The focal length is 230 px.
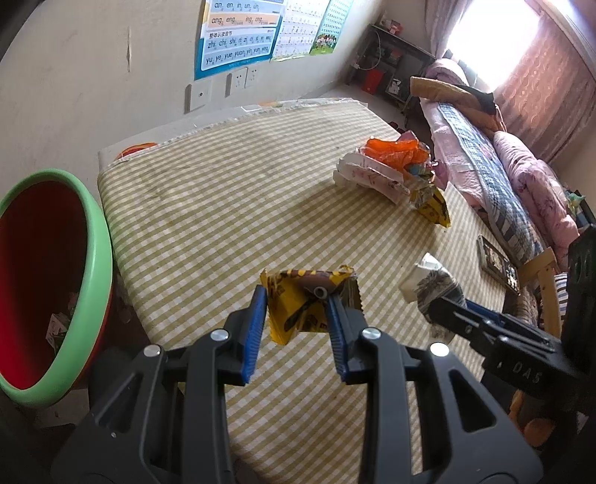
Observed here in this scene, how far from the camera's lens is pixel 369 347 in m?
0.068

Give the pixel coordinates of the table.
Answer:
(208, 208)

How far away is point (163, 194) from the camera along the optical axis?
19.8 cm

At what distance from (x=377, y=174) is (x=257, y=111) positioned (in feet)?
0.706

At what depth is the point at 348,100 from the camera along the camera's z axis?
454 millimetres

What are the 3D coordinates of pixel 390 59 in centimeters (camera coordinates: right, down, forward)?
(96.3, -177.2, 168.0)

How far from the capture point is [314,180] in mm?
268

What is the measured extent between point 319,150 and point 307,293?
247 millimetres

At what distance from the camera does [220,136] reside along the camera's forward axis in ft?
0.881

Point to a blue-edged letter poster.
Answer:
(238,35)

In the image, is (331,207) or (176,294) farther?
(331,207)

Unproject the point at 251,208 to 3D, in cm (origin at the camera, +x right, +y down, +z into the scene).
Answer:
(-4.3, -2.4, 22.0)

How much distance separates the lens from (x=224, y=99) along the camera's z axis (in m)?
0.637

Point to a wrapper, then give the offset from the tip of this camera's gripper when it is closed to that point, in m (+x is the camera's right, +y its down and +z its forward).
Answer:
(298, 309), offset (0.001, 0.002, -0.023)

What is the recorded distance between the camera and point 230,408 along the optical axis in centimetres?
12.3

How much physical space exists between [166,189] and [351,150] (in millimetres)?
264

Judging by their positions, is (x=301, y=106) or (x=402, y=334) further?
(x=301, y=106)

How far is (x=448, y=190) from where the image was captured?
1.229ft

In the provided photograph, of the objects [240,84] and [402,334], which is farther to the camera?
[240,84]

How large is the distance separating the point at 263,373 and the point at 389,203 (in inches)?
9.88
